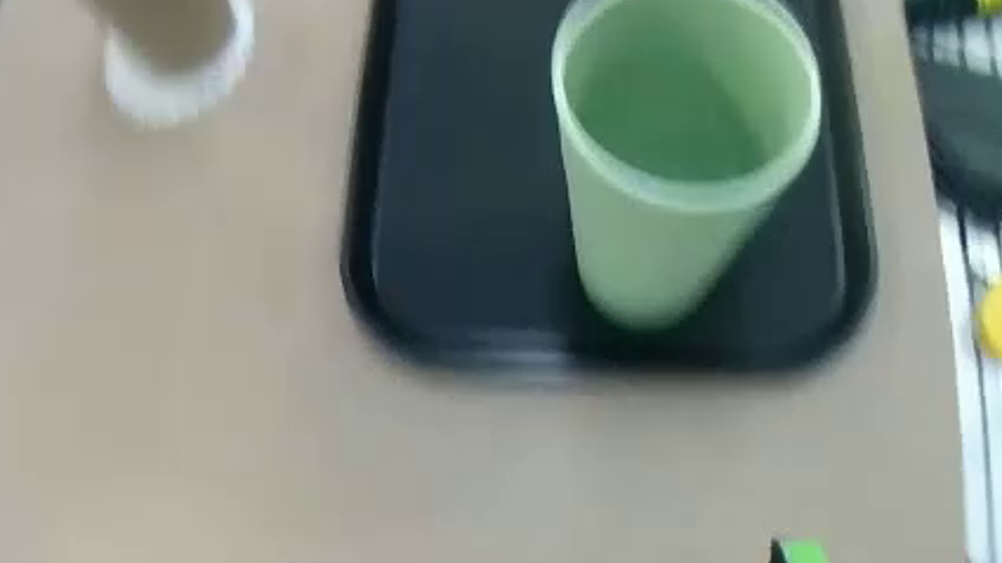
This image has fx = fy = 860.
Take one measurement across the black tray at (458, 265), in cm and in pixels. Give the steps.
Real size ≈ 26.3 cm
Edge pixels: (359, 99), (854, 105)
Size in the image = √((854 − 359)² + (105 − 99)²) = 495 px
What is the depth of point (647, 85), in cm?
32.9
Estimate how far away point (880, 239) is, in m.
0.422
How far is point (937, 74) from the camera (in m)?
0.600
